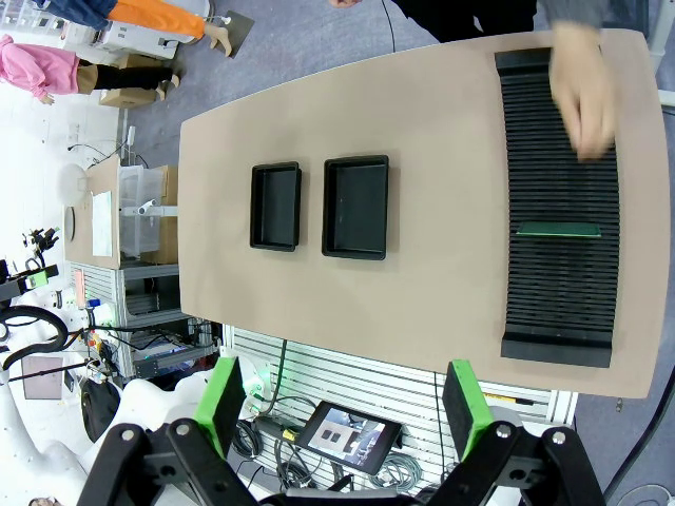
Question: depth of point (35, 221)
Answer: 2.54 m.

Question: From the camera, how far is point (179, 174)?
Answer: 1.07 m.

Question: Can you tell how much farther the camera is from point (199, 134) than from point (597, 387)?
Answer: 0.52 m.

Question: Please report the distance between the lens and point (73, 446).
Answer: 2.40 m.

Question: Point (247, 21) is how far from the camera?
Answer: 2.07 m.

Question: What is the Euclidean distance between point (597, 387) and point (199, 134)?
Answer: 1.12 m.

